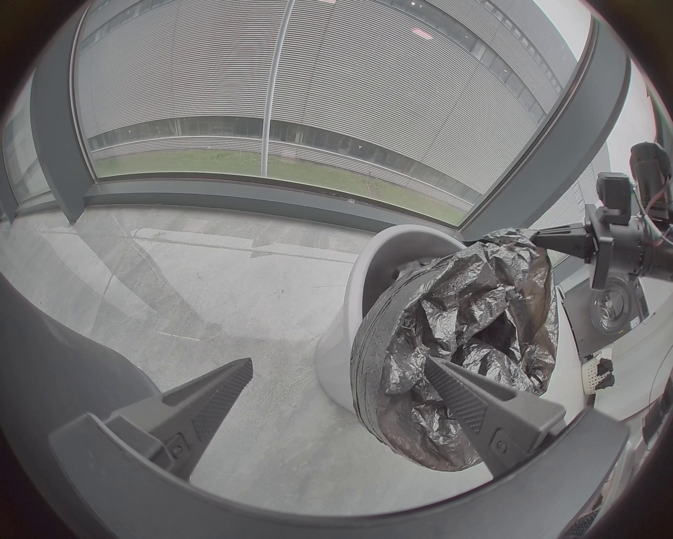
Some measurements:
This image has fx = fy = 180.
How much further away from here is point (x=494, y=208) than point (x=175, y=298)? [meters]
0.215
How much further away from here is point (x=258, y=213) than point (x=316, y=341)? [meters]
0.120
How much further away from here is point (x=395, y=188) than point (x=256, y=176)? [meters]
0.079
Guess how far point (x=468, y=125) is from the lens. [meters]
0.338
